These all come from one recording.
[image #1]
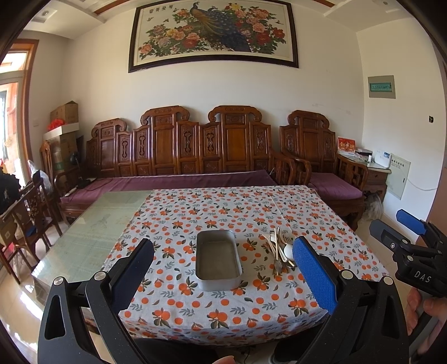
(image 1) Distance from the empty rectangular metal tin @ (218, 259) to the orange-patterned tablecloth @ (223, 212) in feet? 0.9
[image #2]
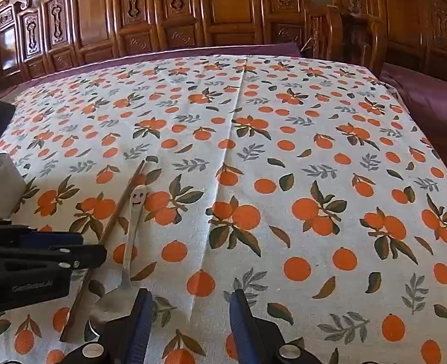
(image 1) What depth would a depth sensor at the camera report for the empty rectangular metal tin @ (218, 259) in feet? 1.7
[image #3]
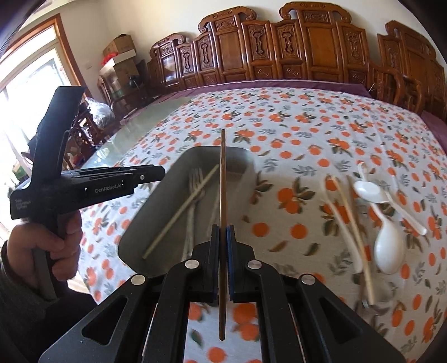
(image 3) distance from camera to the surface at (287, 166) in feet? 0.9
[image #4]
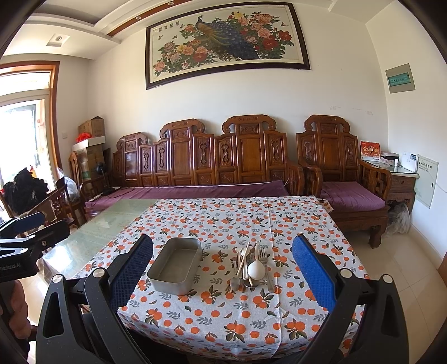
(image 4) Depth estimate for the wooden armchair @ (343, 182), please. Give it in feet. 4.4
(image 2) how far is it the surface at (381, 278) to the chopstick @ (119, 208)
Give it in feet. 0.8
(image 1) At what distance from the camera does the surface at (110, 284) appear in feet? 0.2
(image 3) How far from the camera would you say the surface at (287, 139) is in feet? 1.0
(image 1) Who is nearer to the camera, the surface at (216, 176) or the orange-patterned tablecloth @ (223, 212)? orange-patterned tablecloth @ (223, 212)
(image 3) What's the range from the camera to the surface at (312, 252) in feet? 0.6
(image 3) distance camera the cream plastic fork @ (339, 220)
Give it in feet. 0.6
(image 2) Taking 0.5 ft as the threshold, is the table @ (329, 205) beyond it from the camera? Yep
